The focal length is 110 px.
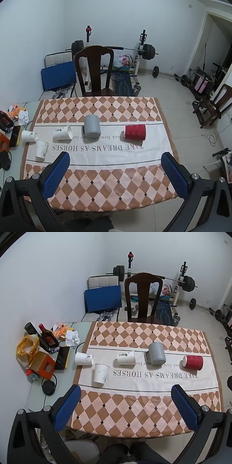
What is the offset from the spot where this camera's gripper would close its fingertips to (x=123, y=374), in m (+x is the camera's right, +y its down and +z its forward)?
(0.029, 0.091, 0.407)

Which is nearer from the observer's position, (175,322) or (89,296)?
(89,296)

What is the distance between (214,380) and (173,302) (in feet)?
6.353

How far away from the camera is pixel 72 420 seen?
1.335 ft

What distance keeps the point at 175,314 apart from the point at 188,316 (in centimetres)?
37.9

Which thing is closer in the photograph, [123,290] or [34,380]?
[34,380]

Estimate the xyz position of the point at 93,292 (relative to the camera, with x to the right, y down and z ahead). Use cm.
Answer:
(-27.9, -67.3, 119.2)

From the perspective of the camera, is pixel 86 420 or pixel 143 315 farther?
pixel 143 315

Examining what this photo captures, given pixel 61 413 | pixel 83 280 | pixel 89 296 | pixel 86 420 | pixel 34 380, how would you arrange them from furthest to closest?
pixel 89 296
pixel 83 280
pixel 34 380
pixel 86 420
pixel 61 413

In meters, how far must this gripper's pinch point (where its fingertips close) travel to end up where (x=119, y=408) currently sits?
0.388

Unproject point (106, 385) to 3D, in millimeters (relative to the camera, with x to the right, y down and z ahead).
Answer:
(-47, 179, 509)

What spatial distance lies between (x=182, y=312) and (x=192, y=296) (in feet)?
1.963

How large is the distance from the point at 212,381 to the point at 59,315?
47.07 inches

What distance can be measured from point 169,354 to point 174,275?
202.7cm

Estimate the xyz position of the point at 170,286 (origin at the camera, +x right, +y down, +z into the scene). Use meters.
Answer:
(1.117, -1.332, 1.853)

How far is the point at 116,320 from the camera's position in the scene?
121.0 centimetres

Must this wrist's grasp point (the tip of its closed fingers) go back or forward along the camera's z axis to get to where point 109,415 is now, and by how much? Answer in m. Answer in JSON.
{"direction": "forward", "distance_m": 0.297}

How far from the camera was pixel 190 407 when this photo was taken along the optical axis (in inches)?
2.62

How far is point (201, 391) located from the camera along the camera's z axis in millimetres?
428

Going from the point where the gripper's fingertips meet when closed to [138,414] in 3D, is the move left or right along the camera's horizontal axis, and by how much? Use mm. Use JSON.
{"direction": "right", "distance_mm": 85}

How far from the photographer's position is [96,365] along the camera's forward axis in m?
0.508

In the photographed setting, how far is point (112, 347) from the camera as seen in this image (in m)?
0.631

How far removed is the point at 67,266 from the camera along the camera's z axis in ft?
2.267

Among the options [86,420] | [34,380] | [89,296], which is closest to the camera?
[86,420]

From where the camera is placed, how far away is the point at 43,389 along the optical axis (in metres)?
0.481

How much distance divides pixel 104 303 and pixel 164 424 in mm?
1320

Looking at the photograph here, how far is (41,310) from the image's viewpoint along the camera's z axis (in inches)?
22.33
